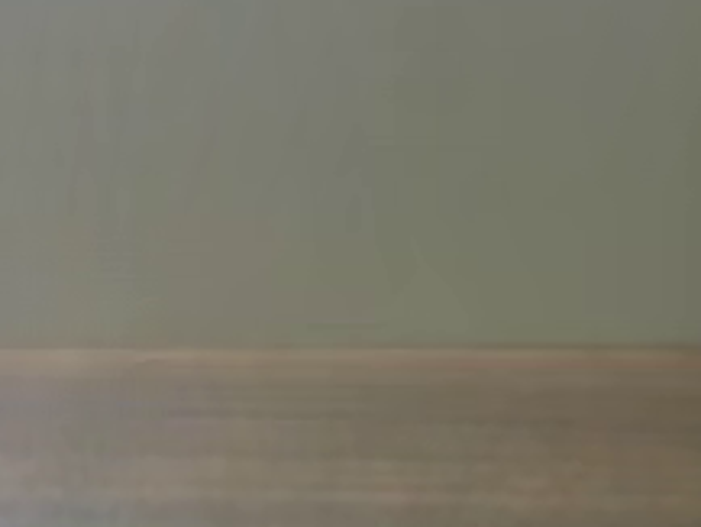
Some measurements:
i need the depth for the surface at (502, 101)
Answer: Approximately 59.8 cm.
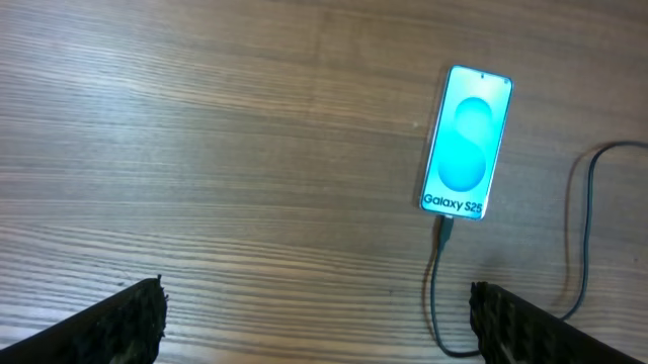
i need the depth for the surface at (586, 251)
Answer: Approximately 36.8 cm.
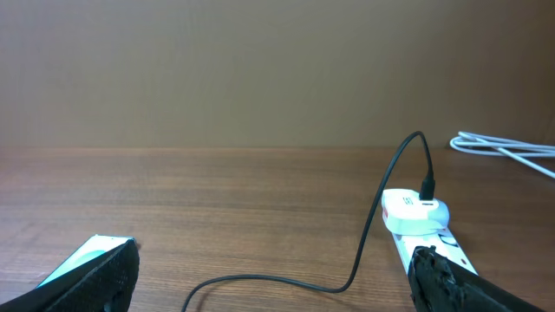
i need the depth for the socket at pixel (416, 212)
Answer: Approximately 32.4 cm.
